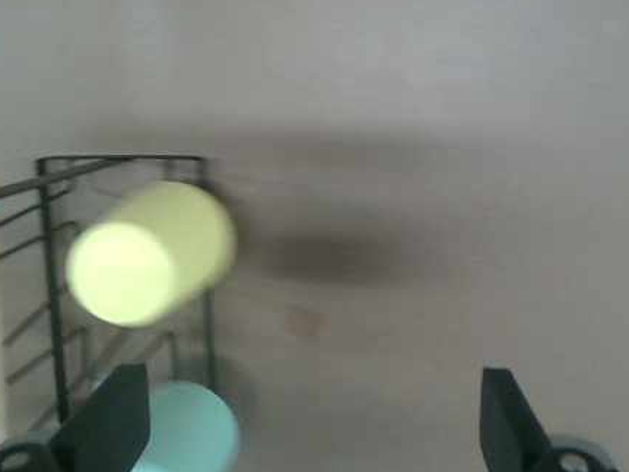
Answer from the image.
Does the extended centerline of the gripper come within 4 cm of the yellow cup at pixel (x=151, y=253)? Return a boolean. False
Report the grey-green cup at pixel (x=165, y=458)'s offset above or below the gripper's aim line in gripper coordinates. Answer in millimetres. 128 mm down
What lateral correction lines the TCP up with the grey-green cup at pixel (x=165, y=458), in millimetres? 102 mm to the left
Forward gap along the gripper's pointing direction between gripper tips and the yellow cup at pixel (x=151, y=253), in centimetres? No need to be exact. 14 cm
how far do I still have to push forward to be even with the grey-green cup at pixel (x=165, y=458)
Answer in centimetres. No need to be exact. 16 cm
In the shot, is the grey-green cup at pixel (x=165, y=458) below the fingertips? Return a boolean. True
